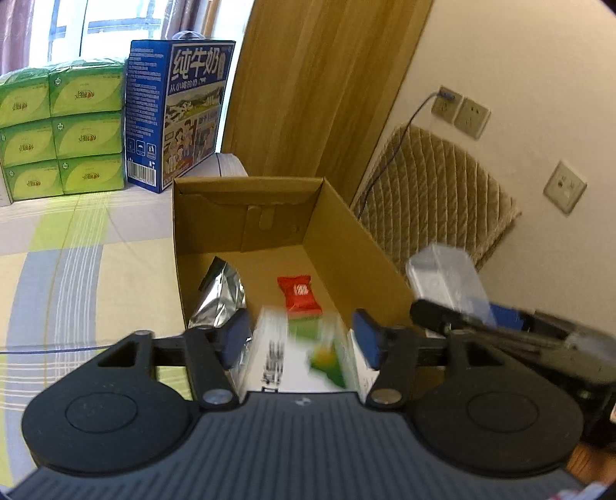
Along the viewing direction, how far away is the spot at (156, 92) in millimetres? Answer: 362
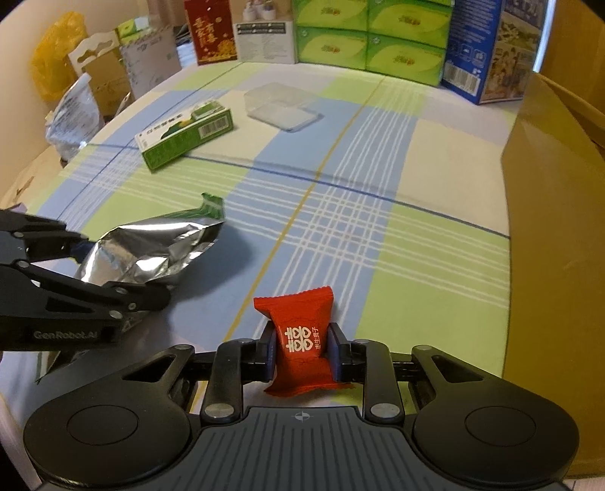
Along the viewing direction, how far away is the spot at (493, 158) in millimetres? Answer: 273
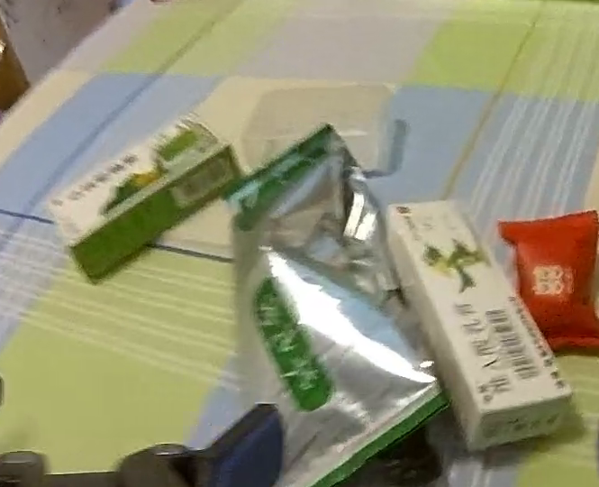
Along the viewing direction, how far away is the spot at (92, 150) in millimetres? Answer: 495
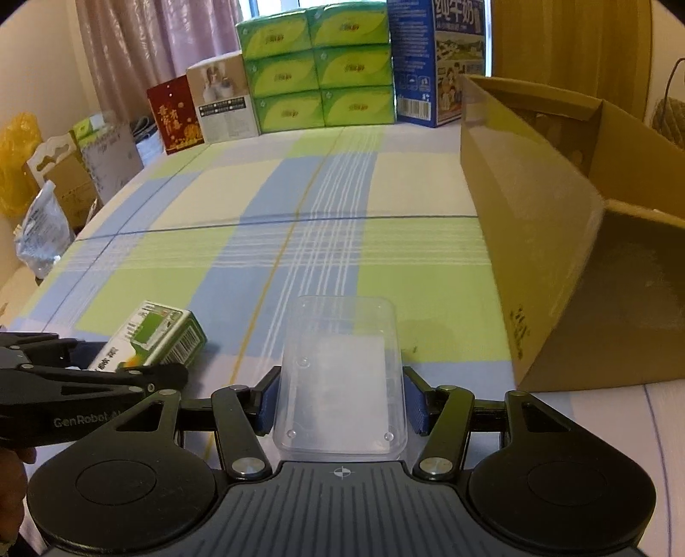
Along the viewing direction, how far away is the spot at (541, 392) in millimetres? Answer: 168
